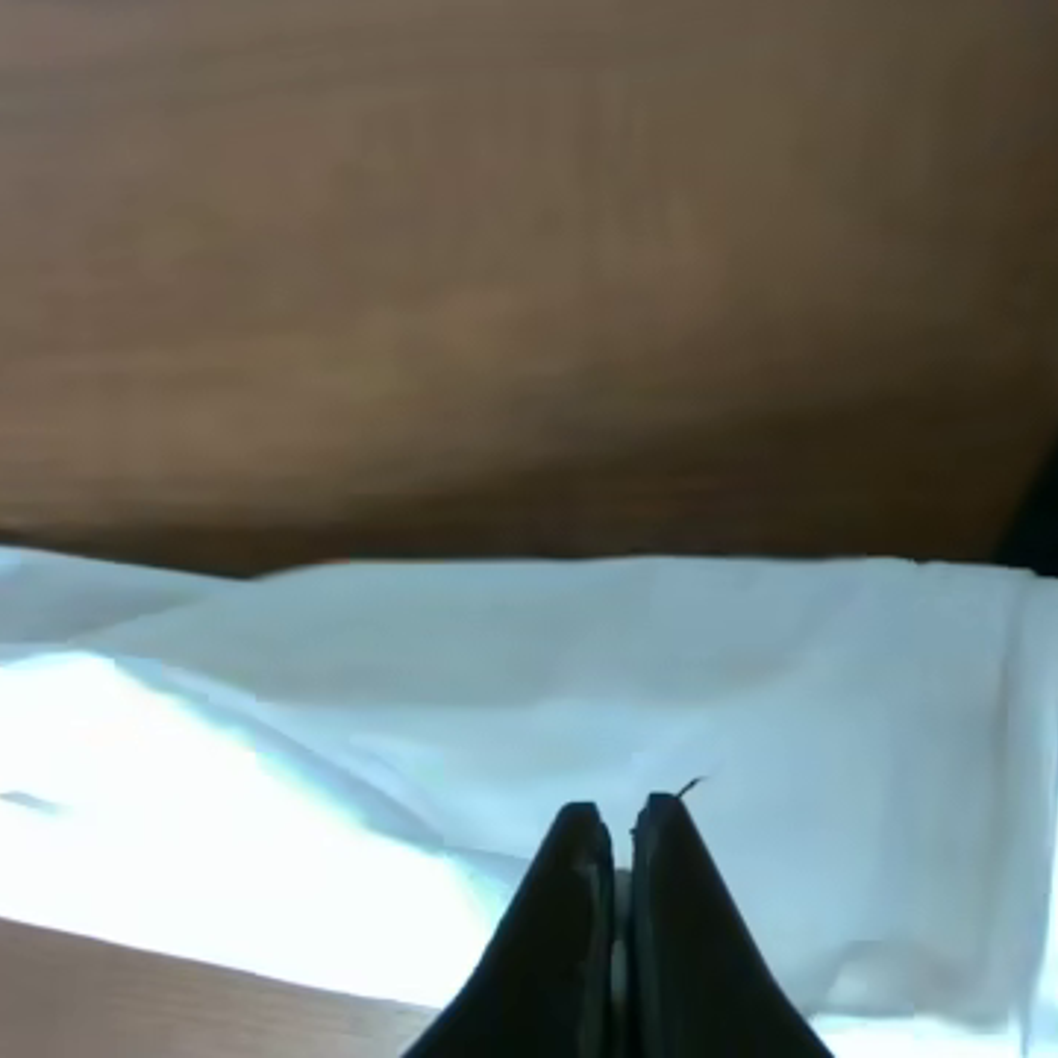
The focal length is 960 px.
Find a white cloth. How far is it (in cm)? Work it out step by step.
Location: (236, 774)
Edge pixels: (384, 996), (408, 565)
Size in the image = sqrt((408 - 384)^2 + (996 - 565)^2) = 432 px
Real size ≈ 10.8 cm
Depth = focal length * real size / size in the image = 960 * 10.8 / 432 = 24.0 cm
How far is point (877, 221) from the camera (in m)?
0.208
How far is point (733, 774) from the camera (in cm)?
20.5
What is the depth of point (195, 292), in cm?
26.2
